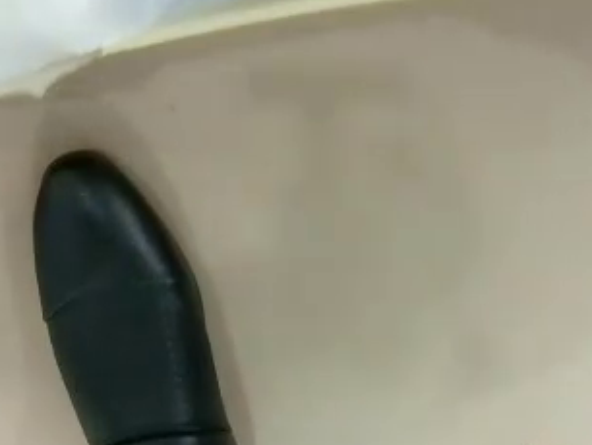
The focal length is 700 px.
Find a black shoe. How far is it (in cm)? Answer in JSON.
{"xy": [120, 295], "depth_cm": 33.1}
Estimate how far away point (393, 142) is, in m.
0.359
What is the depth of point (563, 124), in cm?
36.1
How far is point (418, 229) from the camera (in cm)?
38.0
